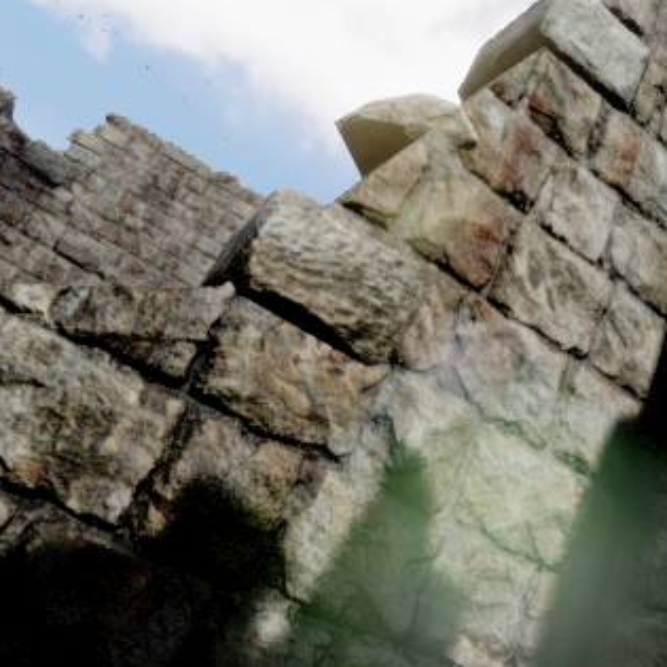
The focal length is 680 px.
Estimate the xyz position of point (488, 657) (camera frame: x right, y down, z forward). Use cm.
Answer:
(62, 129, 273)

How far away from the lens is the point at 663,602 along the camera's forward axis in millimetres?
2621

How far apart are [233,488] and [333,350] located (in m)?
0.60

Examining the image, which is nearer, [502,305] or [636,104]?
[502,305]

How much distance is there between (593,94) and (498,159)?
82 cm

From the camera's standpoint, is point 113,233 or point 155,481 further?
point 113,233

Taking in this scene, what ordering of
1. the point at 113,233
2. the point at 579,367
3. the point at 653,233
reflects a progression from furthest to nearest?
the point at 113,233 → the point at 653,233 → the point at 579,367

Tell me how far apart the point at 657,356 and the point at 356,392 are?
5.60 ft

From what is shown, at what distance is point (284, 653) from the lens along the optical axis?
243 centimetres

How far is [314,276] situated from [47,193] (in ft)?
32.3

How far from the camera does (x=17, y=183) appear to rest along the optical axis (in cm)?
1108

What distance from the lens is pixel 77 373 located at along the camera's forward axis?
2.29 metres

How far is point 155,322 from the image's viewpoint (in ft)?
7.87

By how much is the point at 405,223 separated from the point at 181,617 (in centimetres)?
164

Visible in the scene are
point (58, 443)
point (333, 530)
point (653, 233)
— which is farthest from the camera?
point (653, 233)

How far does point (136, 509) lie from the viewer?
2311mm

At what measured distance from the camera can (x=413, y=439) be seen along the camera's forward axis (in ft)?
8.92

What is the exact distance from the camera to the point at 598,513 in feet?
9.96

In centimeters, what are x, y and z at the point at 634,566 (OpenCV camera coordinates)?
(130, 100, 283)

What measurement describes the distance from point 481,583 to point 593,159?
6.95 ft

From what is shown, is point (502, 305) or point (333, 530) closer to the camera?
point (333, 530)

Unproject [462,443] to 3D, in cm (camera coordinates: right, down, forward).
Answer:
(54, 46, 280)

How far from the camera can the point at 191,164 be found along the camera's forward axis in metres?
17.0
